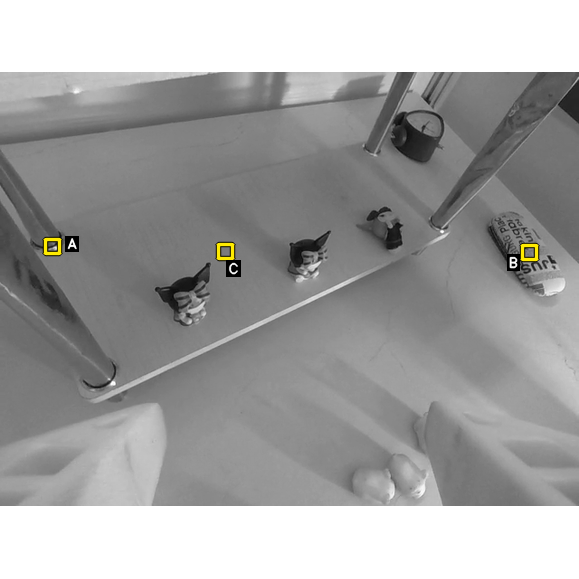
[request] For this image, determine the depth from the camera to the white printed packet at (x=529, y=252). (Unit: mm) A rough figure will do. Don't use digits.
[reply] five hundred sixty-nine millimetres
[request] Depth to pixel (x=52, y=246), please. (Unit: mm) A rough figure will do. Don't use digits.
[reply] three hundred sixty-two millimetres
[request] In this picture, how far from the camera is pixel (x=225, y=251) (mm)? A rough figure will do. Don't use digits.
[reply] four hundred seven millimetres
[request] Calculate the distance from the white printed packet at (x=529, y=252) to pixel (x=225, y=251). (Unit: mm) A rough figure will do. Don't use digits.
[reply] four hundred eighty-eight millimetres
